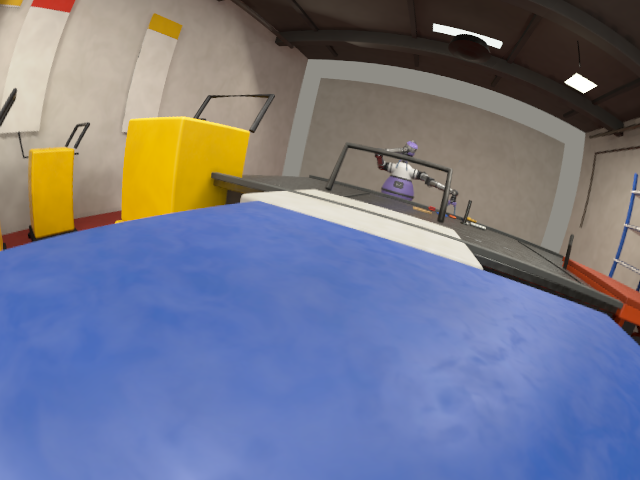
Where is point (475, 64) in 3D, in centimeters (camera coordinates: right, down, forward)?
(305.3, -344.5, 352.6)

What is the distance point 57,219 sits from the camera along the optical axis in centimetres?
159.1

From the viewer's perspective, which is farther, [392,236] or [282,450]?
[392,236]

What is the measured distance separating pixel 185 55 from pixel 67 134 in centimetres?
230.4

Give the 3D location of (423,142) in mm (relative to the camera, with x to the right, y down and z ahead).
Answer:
(3301, -3109, 7296)

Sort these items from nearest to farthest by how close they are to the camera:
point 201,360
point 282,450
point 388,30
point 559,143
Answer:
point 282,450
point 201,360
point 388,30
point 559,143

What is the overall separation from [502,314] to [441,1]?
15.427ft

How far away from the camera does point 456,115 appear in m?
6.682

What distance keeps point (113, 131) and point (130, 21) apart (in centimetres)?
167.0

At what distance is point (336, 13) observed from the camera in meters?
3.639

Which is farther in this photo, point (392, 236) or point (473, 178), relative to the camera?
point (473, 178)

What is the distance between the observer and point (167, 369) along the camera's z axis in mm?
111

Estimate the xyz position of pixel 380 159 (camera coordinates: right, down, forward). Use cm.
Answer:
(69.1, -91.9, 276.7)

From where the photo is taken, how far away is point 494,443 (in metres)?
0.091

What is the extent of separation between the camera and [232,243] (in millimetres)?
309

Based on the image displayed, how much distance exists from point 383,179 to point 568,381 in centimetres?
838.5

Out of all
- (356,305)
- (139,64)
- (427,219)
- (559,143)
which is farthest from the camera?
(559,143)

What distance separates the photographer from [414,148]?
2.698m

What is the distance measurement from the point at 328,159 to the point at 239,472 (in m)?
8.989

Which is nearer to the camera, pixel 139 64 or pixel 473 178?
pixel 139 64

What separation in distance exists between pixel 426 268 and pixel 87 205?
4083mm

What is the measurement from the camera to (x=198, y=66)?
11.204ft

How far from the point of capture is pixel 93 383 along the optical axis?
8.0cm
